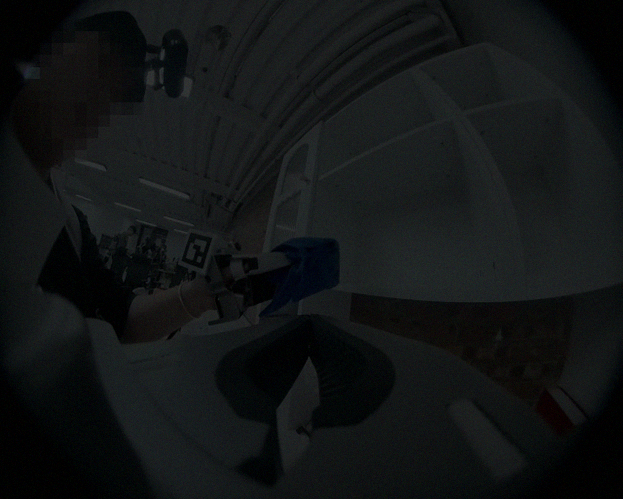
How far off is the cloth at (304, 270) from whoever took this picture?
around 22 centimeters
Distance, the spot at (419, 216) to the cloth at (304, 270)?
around 43 centimeters
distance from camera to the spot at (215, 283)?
around 19 centimeters
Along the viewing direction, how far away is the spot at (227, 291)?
around 21 centimeters
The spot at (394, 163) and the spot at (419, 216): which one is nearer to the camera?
the spot at (394, 163)
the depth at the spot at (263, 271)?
around 22 centimeters
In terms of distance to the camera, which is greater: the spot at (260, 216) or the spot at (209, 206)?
the spot at (209, 206)
